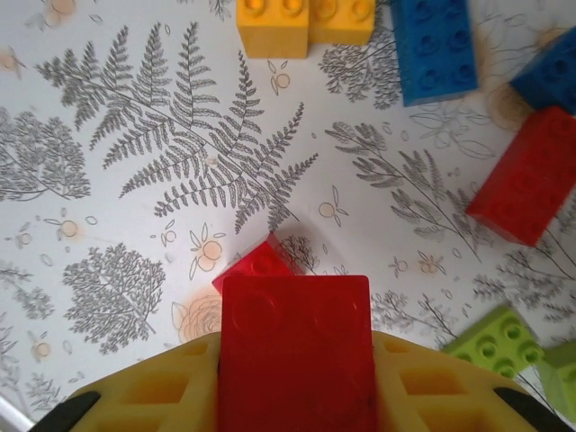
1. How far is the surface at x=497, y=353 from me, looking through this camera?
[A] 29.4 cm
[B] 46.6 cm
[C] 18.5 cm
[C] 18.5 cm
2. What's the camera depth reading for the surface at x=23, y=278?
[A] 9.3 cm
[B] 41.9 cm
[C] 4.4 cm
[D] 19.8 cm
[D] 19.8 cm
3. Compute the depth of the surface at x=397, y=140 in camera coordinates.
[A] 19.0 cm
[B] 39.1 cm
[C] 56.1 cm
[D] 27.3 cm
[A] 19.0 cm
